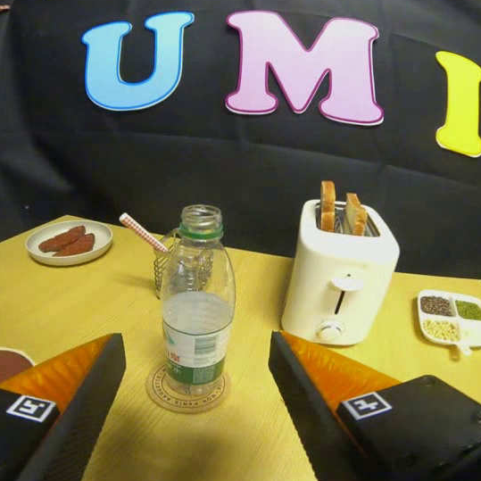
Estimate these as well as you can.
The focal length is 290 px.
the bottle near (197, 285) how wide
(in metres)
0.05 metres
Distance of the bottle near (197, 285) relative to the round cork coaster near (181, 402)? (in metres)
0.16 metres
Which has more distance from the camera: the small white dish near (103, 244) or the round cork coaster near (181, 402)?
The small white dish
If I'm looking through this camera, how far away is the bottle near (197, 285)? (in metres)
0.19 metres
